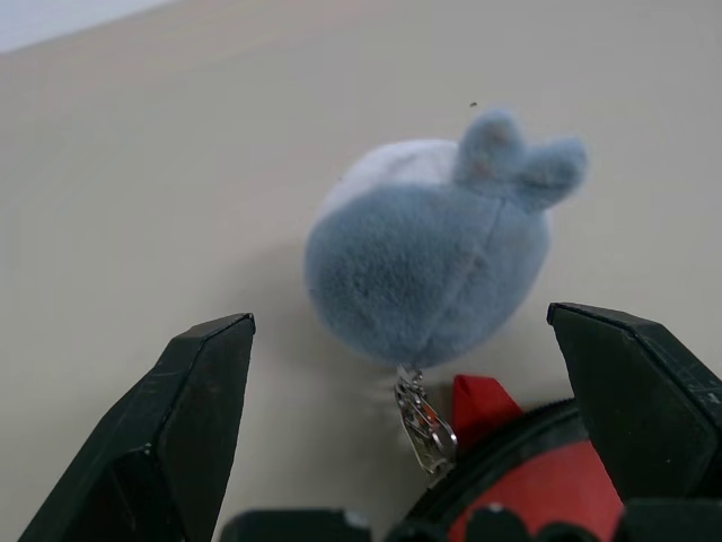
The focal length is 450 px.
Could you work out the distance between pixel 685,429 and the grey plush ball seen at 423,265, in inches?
2.6
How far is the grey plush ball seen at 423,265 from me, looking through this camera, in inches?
4.5
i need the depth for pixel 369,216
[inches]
4.6
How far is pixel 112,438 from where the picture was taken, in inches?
2.4
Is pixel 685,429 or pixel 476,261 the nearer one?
pixel 685,429
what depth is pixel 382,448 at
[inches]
6.3
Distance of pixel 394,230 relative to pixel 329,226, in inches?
0.7
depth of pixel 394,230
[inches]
4.5
